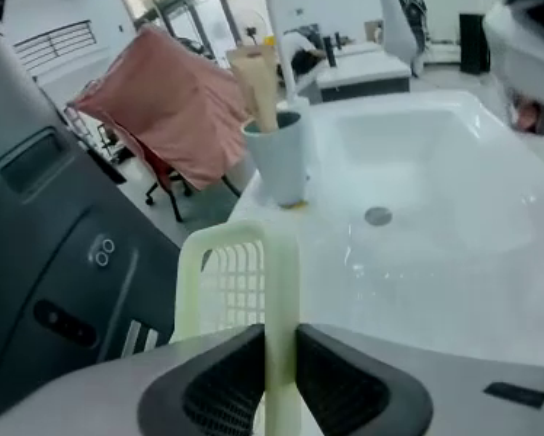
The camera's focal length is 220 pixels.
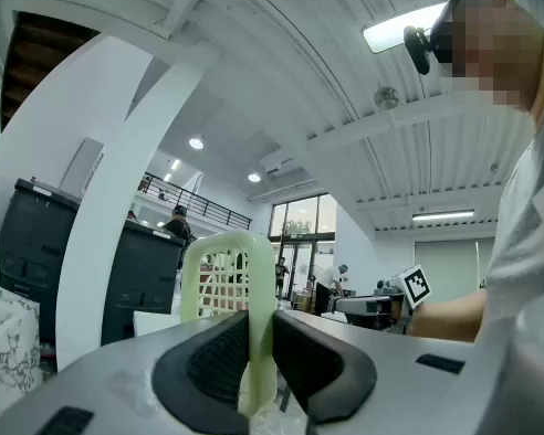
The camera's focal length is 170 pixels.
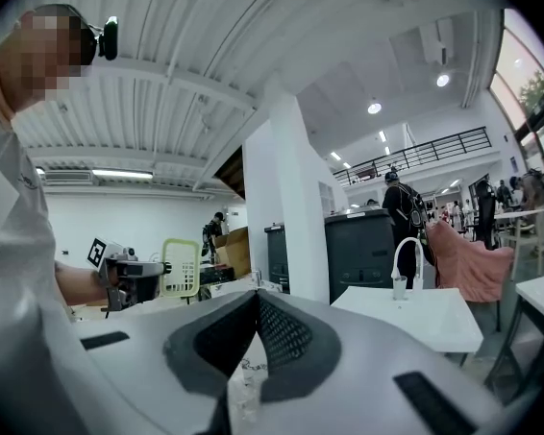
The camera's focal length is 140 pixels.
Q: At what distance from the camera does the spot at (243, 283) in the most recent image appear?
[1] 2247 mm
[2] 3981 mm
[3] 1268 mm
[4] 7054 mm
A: [3]
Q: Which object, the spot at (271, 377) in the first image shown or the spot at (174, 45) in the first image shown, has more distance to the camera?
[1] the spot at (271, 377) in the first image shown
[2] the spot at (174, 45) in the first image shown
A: [2]
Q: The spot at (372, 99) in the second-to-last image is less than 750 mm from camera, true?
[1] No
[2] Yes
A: [1]
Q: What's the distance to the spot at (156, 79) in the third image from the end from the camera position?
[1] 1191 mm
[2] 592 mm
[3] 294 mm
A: [2]
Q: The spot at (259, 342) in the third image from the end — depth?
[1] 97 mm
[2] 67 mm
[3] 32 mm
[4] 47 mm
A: [1]
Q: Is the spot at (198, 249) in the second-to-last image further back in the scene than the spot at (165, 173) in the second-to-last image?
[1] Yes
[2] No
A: [2]
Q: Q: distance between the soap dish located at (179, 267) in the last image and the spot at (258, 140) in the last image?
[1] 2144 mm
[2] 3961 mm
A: [1]
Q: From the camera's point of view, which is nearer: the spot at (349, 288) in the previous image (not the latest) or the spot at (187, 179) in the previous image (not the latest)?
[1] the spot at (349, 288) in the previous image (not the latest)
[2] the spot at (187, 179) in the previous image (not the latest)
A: [1]
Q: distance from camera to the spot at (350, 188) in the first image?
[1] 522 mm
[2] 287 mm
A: [1]
